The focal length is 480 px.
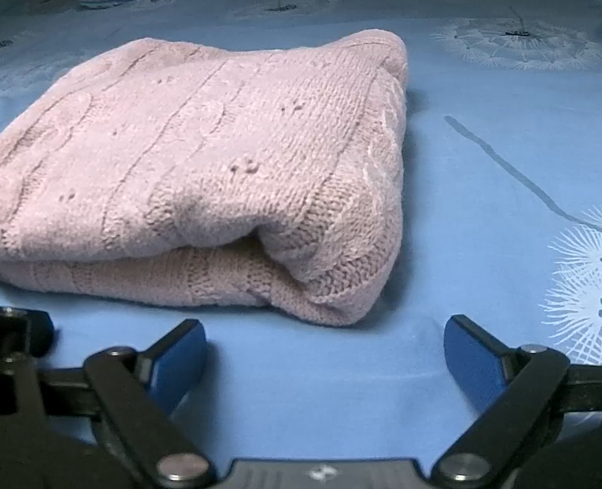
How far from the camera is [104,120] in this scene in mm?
217

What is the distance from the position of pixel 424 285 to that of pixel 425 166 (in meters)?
0.09

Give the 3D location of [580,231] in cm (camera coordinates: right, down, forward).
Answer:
(12.6, -0.4, 19.2)

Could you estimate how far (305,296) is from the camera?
0.548ft

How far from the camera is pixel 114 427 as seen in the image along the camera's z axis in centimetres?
7.2

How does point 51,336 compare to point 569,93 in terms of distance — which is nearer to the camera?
point 51,336

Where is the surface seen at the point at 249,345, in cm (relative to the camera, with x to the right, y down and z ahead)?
(-1.8, 3.6, 16.8)

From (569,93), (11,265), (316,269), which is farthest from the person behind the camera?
(569,93)

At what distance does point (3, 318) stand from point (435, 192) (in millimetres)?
194

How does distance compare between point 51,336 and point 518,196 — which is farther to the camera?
point 518,196

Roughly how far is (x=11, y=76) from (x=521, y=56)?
2.081 ft

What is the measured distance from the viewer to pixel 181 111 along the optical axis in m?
0.20

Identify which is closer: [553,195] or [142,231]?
[142,231]

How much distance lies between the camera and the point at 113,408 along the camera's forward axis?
75mm

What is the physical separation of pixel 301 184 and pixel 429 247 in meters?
0.08

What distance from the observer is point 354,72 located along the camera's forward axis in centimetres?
22.1

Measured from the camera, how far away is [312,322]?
0.564 feet

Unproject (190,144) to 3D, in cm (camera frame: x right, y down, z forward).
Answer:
(-4.2, -3.8, 17.6)

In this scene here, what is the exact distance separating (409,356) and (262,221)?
0.220 feet

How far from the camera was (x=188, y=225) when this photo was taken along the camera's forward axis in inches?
5.99

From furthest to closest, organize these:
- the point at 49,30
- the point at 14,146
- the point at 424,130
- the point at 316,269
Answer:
the point at 49,30, the point at 424,130, the point at 14,146, the point at 316,269

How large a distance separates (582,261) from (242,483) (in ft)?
0.57

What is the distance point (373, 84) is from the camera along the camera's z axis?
0.715 feet
